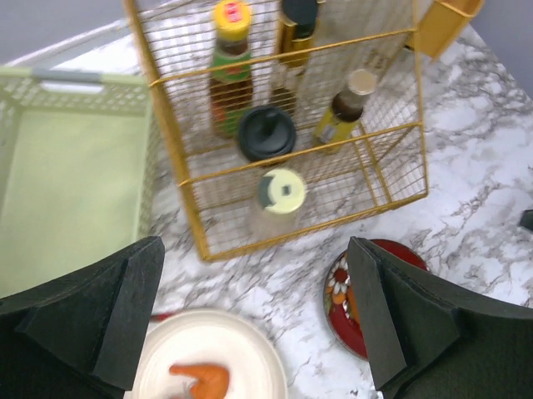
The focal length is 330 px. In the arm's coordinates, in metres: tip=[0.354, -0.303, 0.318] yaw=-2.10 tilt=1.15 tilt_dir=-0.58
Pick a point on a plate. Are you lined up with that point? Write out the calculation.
Plate: pixel (198, 336)
Where the gripper would land if lowered vertically: (238, 277)
Offset right in the image ≈ -0.049 m
Offset up in the image ≈ -0.073 m
Image right, in the arm's axes = (cos(yaw), sin(yaw)) = (cos(-2.10), sin(-2.10)) = (-0.505, -0.863)
Image up, in the arm's axes = (-sin(yaw), cos(yaw)) = (0.863, -0.505)
Move = offset right * image right + offset up * image up = -0.049 * (-0.505, -0.863) + (-0.073) * (0.863, -0.505) = (-0.038, 0.079) m
Goal = tip + move = (0.354, -0.303) + (-0.038, 0.079) = (0.316, -0.224) m
Length of the move = sqrt((-0.038)^2 + 0.079^2) = 0.088 m
Lined up (within 0.02 m)? 0.088 >= 0.02, so no
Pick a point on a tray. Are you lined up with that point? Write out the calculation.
Tray: pixel (80, 136)
Where the gripper would land if lowered vertically: (238, 277)
Offset right in the image ≈ -0.229 m
Offset up in the image ≈ 0.191 m
Image right, in the arm's axes = (cos(yaw), sin(yaw)) = (cos(-2.10), sin(-2.10)) = (-0.505, -0.863)
Image up, in the arm's axes = (-sin(yaw), cos(yaw)) = (0.863, -0.505)
Move = offset right * image right + offset up * image up = -0.229 * (-0.505, -0.863) + 0.191 * (0.863, -0.505) = (0.280, 0.101) m
Goal = tip + move = (0.354, -0.303) + (0.280, 0.101) = (0.634, -0.202) m
Length of the move = sqrt(0.280^2 + 0.101^2) = 0.298 m
Lined up (within 0.02 m)? 0.298 >= 0.02, so no
